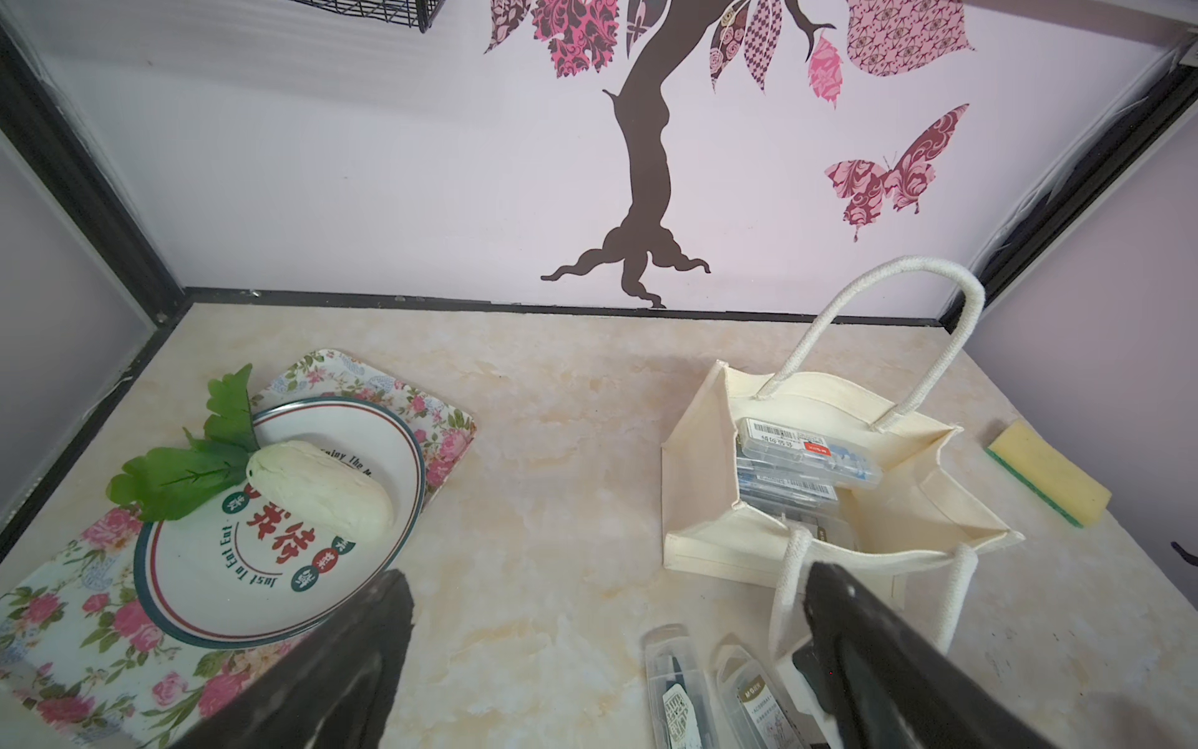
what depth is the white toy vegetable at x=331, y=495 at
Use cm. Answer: Looks like 32.7 centimeters.
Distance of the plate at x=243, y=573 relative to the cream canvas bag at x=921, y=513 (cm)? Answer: Just about 54.6 centimeters.
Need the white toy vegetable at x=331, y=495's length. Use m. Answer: close to 0.125 meters
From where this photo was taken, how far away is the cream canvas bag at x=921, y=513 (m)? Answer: Around 0.351 meters.
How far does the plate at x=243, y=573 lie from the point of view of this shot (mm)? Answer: Maybe 322 millimeters.
